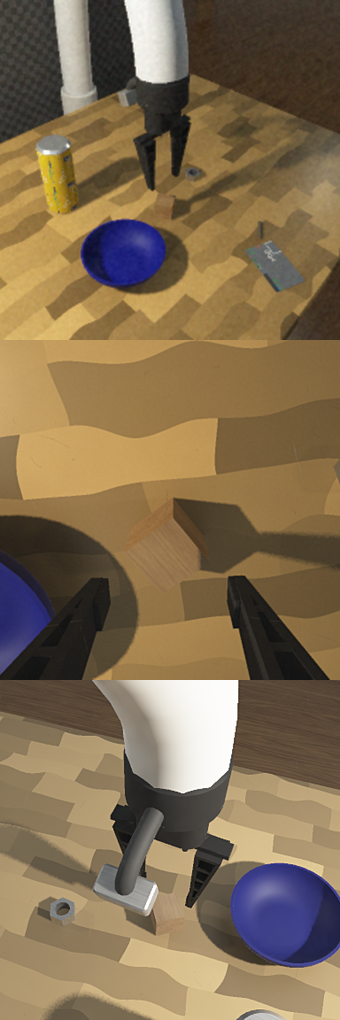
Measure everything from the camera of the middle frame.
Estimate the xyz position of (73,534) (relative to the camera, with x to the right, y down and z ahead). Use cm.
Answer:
(-5.6, 1.4, 19.8)

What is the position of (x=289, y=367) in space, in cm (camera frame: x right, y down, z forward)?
(6.0, -7.1, 16.5)

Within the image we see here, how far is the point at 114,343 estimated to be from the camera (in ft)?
0.530

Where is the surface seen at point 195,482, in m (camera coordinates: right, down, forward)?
(0.014, -0.016, 0.186)

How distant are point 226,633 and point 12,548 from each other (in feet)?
0.479

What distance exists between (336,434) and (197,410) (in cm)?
7.7

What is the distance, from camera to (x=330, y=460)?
0.181m

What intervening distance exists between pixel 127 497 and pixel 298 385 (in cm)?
10.9

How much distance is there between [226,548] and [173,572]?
45mm

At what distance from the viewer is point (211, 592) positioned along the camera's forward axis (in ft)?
0.696

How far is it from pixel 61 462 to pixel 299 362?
0.134 metres

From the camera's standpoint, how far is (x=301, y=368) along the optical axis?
0.165m

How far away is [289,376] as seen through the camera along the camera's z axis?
166mm

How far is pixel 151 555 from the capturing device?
6.60 inches

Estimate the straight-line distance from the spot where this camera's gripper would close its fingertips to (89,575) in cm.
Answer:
9.1

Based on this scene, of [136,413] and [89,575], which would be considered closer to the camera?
[136,413]

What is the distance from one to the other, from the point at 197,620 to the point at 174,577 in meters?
0.064

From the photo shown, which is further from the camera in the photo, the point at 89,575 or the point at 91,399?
the point at 89,575

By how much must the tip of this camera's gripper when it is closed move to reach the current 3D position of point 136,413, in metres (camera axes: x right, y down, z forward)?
(-0.017, -0.081, 0.042)

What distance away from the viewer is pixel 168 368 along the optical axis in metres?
0.165

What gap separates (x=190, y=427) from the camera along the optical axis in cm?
17.5

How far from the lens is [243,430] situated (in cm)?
17.6
